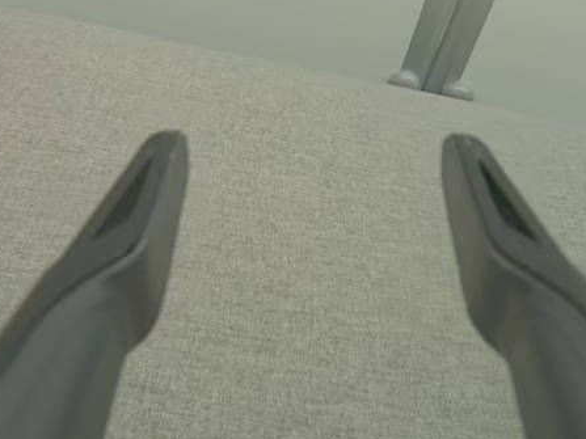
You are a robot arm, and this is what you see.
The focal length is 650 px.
Q1. am i right that point (x=521, y=332) is further from camera than point (x=286, y=46)
A1. No

Q2. Estimate depth: point (x=205, y=236). [centimeters] Just the number.
A2. 28.1

Q3. I'm trying to figure out if point (x=203, y=229) or point (x=78, y=397) is closer to the camera. Which?
A3. point (x=78, y=397)

Q4. How far back from the lens is point (x=234, y=39)? [centimeters] Just the number.
A4. 72.5

Q5. Depth to point (x=375, y=131), please. [centimeters] Just the number.
A5. 38.1

Q6. Distance of point (x=203, y=229) relative to point (x=234, y=39)? [centimeters] Just the number.
A6. 49.2

